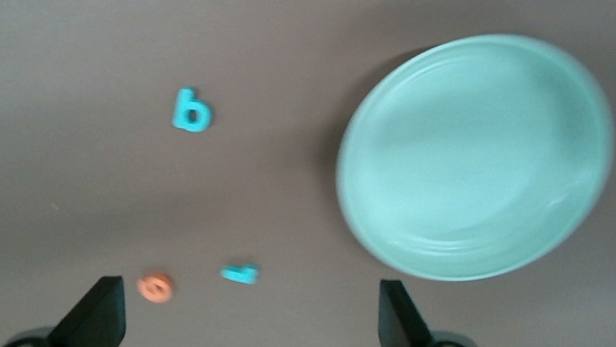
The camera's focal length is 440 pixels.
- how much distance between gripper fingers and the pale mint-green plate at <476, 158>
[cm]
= 24.6
